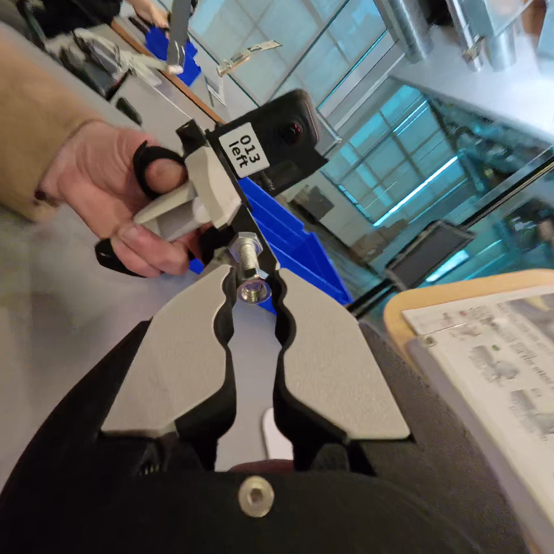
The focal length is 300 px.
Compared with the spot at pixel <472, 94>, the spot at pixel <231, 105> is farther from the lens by 980 millimeters.
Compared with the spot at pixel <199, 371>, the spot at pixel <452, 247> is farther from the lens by 1082 millimeters.
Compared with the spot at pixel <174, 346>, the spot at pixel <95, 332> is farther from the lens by 150 millimeters.
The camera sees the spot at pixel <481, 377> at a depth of 254 millimeters.
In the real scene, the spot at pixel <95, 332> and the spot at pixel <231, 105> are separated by 5141 millimeters, point to point.
